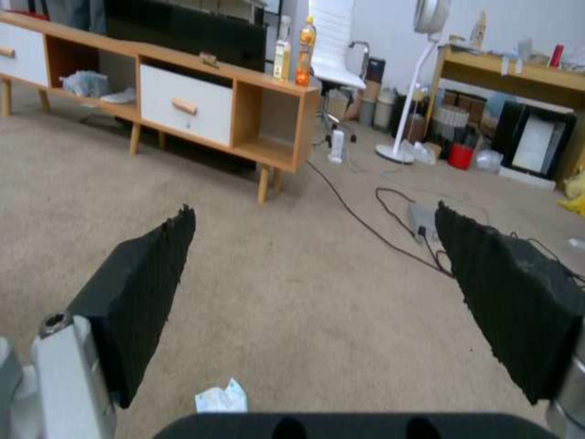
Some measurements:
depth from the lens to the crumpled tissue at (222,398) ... 55 cm
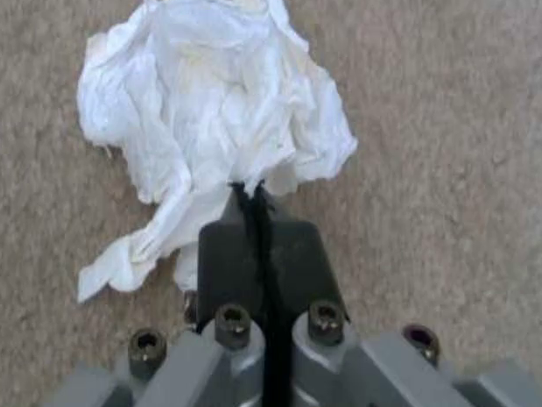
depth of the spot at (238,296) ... 10 cm
